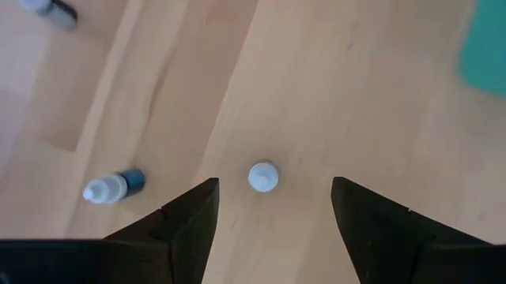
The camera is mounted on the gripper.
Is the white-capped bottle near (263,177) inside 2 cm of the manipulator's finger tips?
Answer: no
